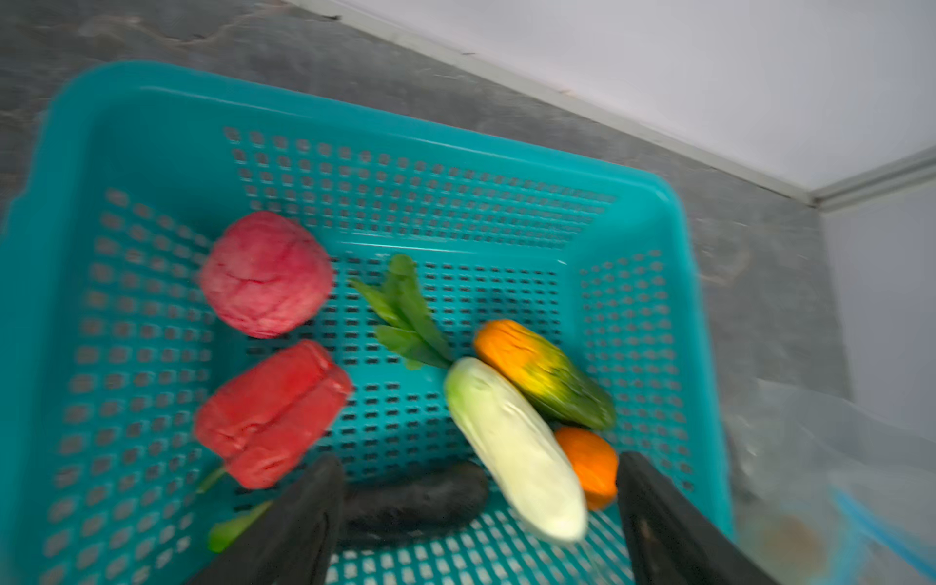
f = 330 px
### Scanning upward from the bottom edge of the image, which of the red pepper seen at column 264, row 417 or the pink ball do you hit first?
The red pepper.

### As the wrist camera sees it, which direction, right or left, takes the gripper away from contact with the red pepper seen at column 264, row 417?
Right.

